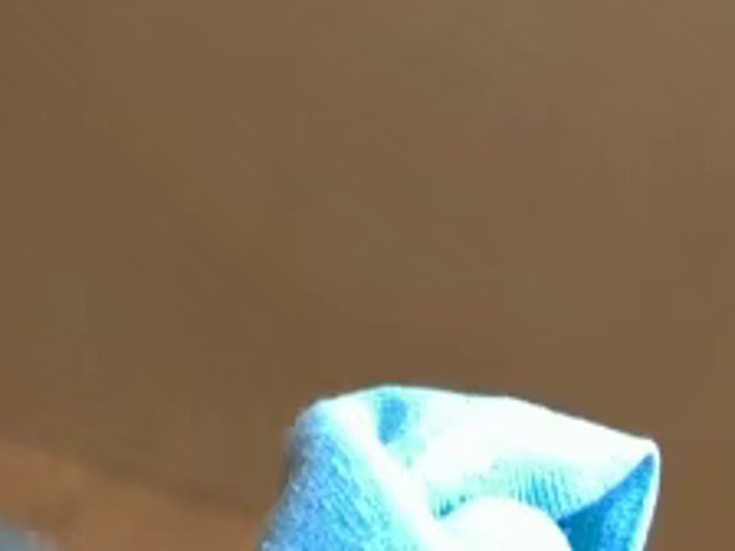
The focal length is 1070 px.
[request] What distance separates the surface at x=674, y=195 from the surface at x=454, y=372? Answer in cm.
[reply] 22.5
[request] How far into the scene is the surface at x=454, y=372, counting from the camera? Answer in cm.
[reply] 84.9
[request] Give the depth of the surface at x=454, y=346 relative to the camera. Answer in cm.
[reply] 83.7
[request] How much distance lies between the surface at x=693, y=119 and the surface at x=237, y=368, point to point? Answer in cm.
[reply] 40.0
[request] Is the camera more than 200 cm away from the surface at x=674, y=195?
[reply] No.
